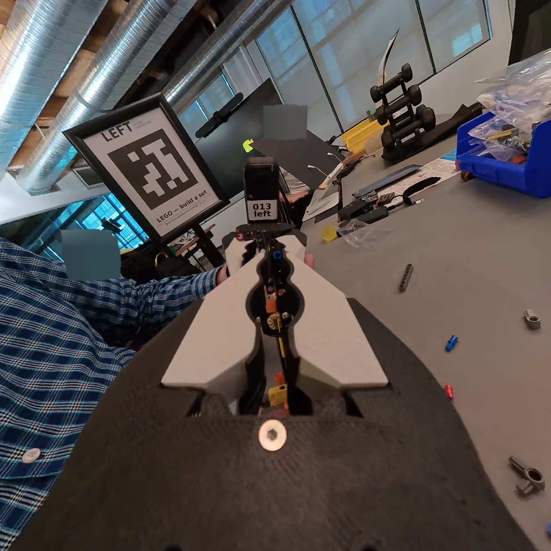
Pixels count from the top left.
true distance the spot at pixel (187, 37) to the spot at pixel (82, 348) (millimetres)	5178
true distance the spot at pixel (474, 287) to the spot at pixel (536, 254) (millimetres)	73
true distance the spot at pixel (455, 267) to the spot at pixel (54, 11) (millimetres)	3369
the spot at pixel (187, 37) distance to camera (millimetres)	3605
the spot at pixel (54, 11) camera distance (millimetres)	1895
